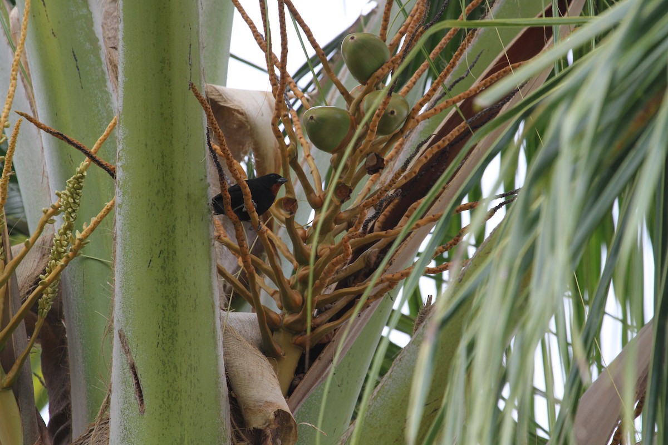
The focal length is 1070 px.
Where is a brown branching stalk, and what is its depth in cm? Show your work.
Location: (237, 226)
Opposite edges: (193, 84), (274, 356)
Size in pixels = sqrt((274 - 193)**2 + (356 - 84)**2) = 284 px
Actual size ~ 40.2 cm
Distance from the camera = focal length * actual size / size in pixels = 1070 * 40.2 / 284 = 151.5 cm
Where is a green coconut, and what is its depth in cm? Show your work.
Location: (328, 127)
Opposite edges: (303, 117), (351, 137)
Size in pixels = sqrt((351 - 303)**2 + (137 - 117)**2) = 52 px
Actual size ~ 7.9 cm
Distance from the camera = focal length * actual size / size in pixels = 1070 * 7.9 / 52 = 162.6 cm
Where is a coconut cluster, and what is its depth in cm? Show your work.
Location: (340, 119)
Opposite edges: (329, 151), (384, 42)
Size in pixels = sqrt((384 - 329)**2 + (151 - 42)**2) = 122 px
Actual size ~ 18.3 cm
Distance from the camera = focal length * actual size / size in pixels = 1070 * 18.3 / 122 = 160.5 cm
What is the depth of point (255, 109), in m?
2.14
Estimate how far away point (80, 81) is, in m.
1.92
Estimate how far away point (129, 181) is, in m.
1.48
